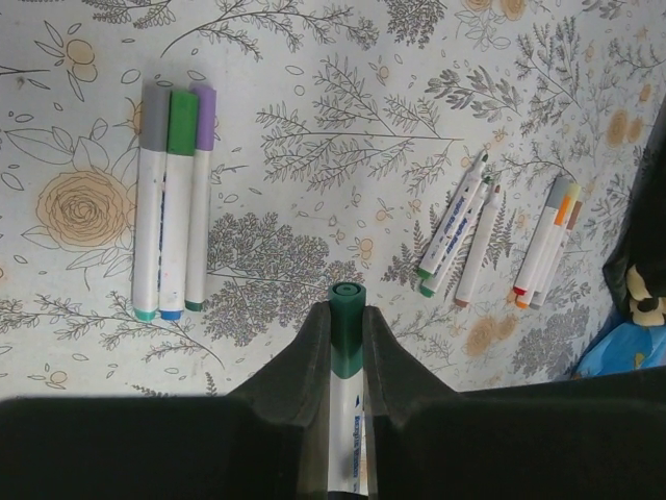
The camera depth at pixel (93, 158) is 0.220m.
The camera sees pixel (374, 190) at a depth of 0.315m.
In this image, the depth of pixel (651, 97) is roughly 0.477m.
The range from the camera to pixel (24, 111) is 0.201m.
In the comparison between pixel (21, 104) and pixel (165, 182), the closer to the camera is pixel (21, 104).
The distance of pixel (150, 141) from pixel (93, 158) is about 0.028m.
Pixel (165, 182) and pixel (24, 111) are 0.064m apart.
From the viewpoint of this photo, pixel (150, 141) is 0.222m away.
